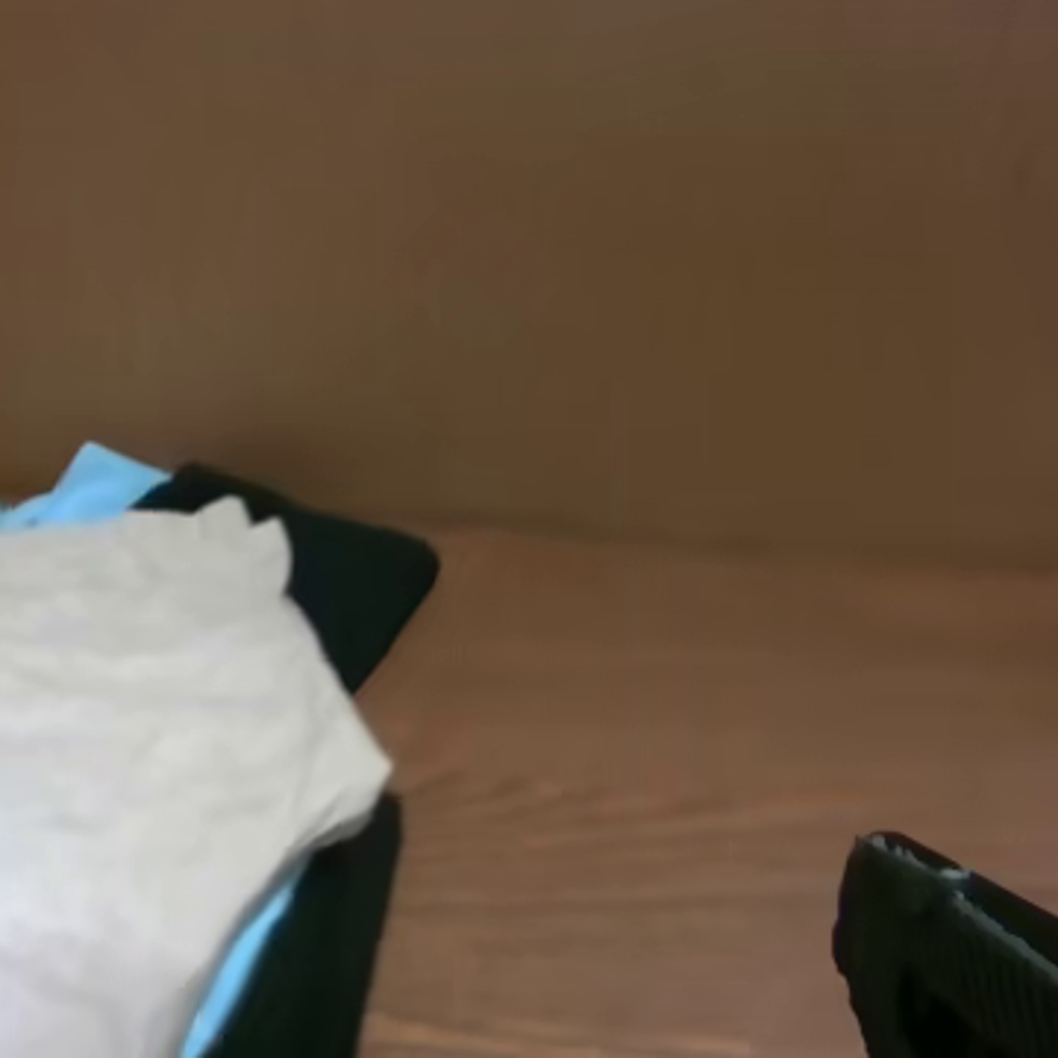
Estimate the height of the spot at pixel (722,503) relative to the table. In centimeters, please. about 3.0cm
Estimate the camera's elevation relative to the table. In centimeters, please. about 26.5cm
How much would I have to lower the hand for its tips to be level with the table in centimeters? about 19.4cm
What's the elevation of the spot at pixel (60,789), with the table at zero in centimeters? about 4.3cm
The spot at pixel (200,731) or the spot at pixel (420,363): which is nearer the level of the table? the spot at pixel (200,731)
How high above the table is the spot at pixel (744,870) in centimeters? about 0.0cm
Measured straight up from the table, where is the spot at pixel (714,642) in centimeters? about 0.0cm
